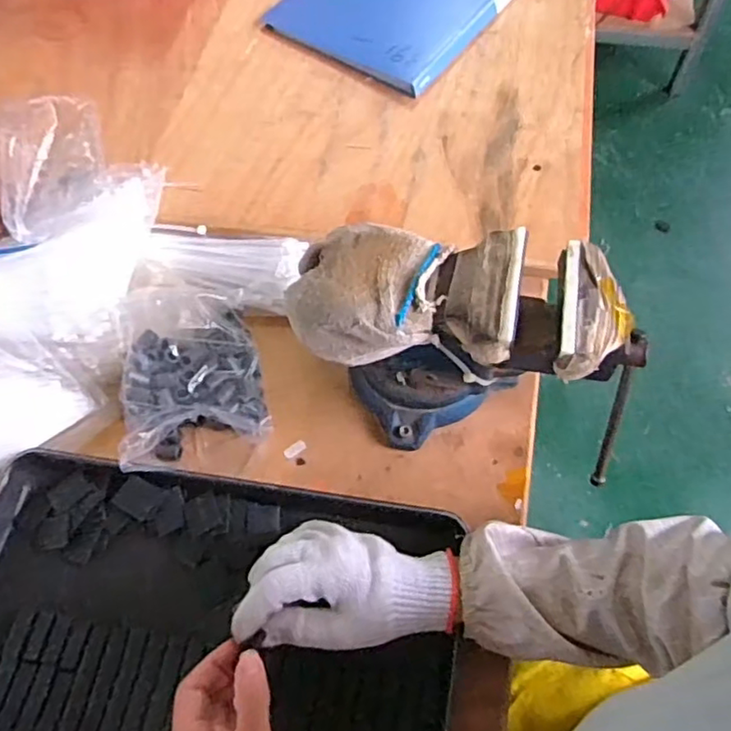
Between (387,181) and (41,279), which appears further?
(387,181)

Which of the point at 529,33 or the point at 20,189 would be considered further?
the point at 529,33

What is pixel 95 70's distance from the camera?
0.79 metres

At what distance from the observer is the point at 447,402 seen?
542 millimetres

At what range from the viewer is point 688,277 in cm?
139.4

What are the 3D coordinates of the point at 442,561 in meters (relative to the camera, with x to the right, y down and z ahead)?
(0.059, 0.146, 0.467)

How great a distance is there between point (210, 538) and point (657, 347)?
114.1cm

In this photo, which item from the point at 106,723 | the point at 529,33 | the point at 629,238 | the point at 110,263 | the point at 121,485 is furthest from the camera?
the point at 629,238

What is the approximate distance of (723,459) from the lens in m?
1.18

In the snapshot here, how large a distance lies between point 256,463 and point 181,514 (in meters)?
0.07

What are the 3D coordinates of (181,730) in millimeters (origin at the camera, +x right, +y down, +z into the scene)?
(-110, 223, 407)

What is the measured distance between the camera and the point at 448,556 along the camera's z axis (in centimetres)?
47.1

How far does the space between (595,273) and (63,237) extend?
497 mm

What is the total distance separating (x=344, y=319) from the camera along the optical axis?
0.47 metres

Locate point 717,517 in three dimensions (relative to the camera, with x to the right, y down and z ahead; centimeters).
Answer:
(71.2, 30.7, 119.0)

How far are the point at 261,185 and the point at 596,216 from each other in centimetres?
112.8

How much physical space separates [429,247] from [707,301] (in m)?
1.14

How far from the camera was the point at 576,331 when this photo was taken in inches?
16.78

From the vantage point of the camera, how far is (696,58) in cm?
164.3

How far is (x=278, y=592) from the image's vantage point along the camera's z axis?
1.408 feet

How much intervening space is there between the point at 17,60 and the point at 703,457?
4.250 ft

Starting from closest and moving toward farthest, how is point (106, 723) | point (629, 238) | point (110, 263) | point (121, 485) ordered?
point (106, 723)
point (121, 485)
point (110, 263)
point (629, 238)

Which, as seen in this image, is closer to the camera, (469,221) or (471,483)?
(471,483)
